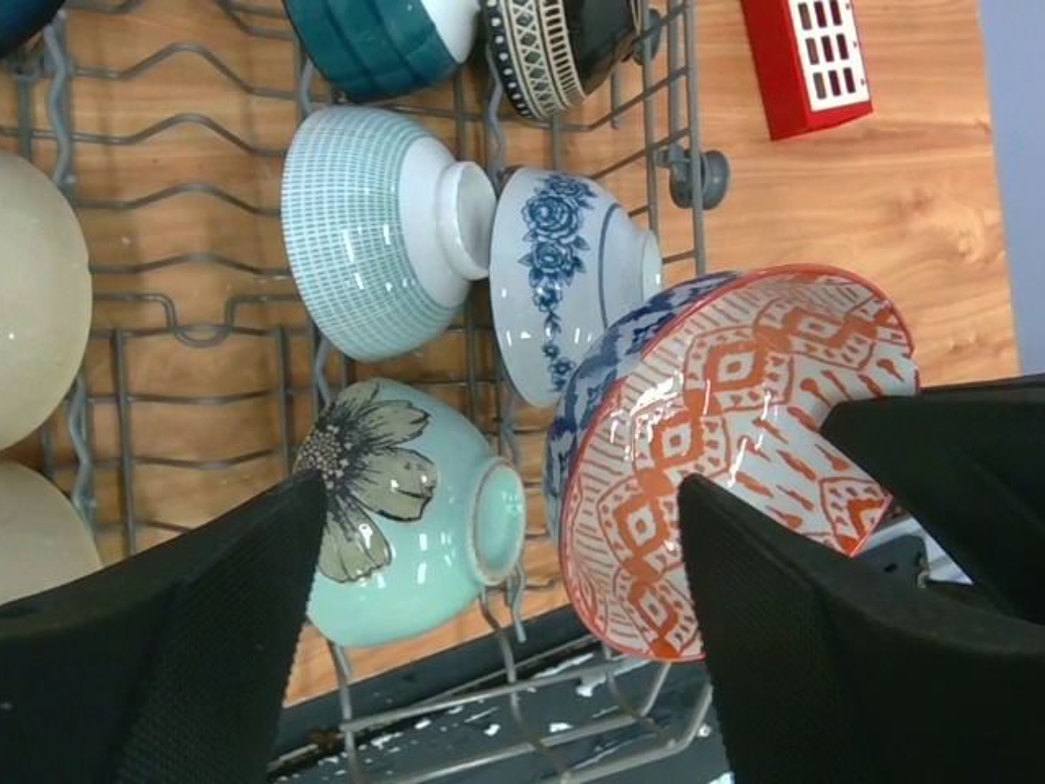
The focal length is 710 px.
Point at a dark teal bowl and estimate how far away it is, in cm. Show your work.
Location: (379, 49)
Opposite edges: (306, 51), (467, 51)
Apparent size = 467 - 306 = 161 px
Physical size ≈ 6.9 cm
Distance from the camera = focal length · physical size / apparent size = 710 · 6.9 / 161 = 30.4 cm
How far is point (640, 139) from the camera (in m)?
0.43
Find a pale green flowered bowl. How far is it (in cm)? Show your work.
Location: (428, 498)
Opposite edges: (401, 385), (423, 631)
Apparent size = √((423 - 401)² + (631 - 385)²) = 247 px
Physical size ≈ 10.3 cm
Distance from the camera = focal length · physical size / apparent size = 710 · 10.3 / 247 = 29.6 cm
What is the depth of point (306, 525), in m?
0.14
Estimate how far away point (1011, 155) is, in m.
0.59
